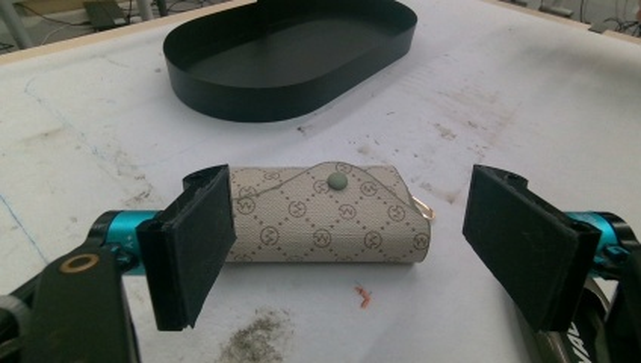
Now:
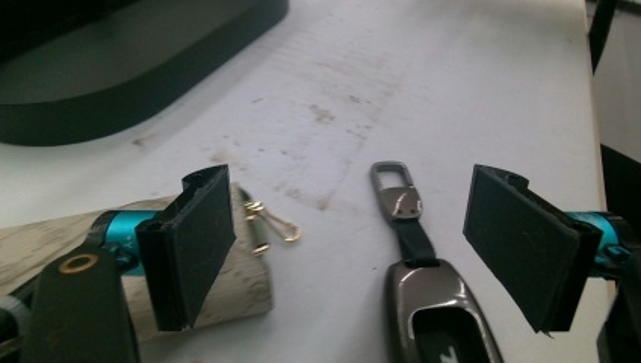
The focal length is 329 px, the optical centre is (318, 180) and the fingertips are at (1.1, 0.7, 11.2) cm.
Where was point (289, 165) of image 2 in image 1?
[421, 165]
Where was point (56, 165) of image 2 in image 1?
[244, 135]
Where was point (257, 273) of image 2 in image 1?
[422, 226]
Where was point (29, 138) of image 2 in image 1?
[223, 112]
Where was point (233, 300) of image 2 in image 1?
[401, 242]
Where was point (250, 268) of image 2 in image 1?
[417, 222]
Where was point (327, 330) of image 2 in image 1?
[461, 288]
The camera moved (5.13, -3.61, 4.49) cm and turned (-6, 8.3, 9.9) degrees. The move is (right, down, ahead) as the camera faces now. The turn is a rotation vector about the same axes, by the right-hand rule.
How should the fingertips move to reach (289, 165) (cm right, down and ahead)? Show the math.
Match in image 1: (421, 165)
Lens distortion: small
Corrected for the turn = (421, 165) rotated by (6, -8.3, -9.9) degrees = (365, 118)
Disparity in x = 365 - 289 = 76 px
Pixels from centre = 365 - 318 = 47 px
Depth = (focal length · move right - pixels from centre · move ahead) / disparity = (329 · 5.13 - 47 · 4.49) / 76 = (1687.77 - 211.03) / 76 = 1476.74 / 76 = 19.4 cm
Right of the camera = (x - centre x) · depth / focal length = (289 - 318) · 19.4 / 329 = -1.7 cm
Down from the camera = (y - centre y) · depth / focal length = (165 - 180) · 19.4 / 329 = -0.9 cm
Offset = (right, down, depth) - fingertips = (-1.7, -0.9, 19.4) - (1.1, 0.7, 11.2) = (-2.8, -1.6, 8.2) cm
Between the fingers? no
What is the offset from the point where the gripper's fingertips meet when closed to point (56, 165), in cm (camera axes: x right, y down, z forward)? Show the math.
Match in image 1: (244, 135)
Lens distortion: small
Corrected for the turn = (244, 135) rotated by (6, -8.3, -9.9) degrees = (180, 115)
Disparity in x = 180 - 56 = 124 px
Pixels from centre = 180 - 318 = -138 px
Depth = (focal length · move right - pixels from centre · move ahead) / disparity = (329 · 5.13 - (-138) · 4.49) / 124 = (1687.77 - (-619.62)) / 124 = 2307.39 / 124 = 18.6 cm
Right of the camera ≈ -15.0 cm
Down from the camera ≈ -0.9 cm
Offset = (right, down, depth) - fingertips = (-15.0, -0.9, 18.6) - (1.1, 0.7, 11.2) = (-16.1, -1.6, 7.4) cm
Between the fingers? no
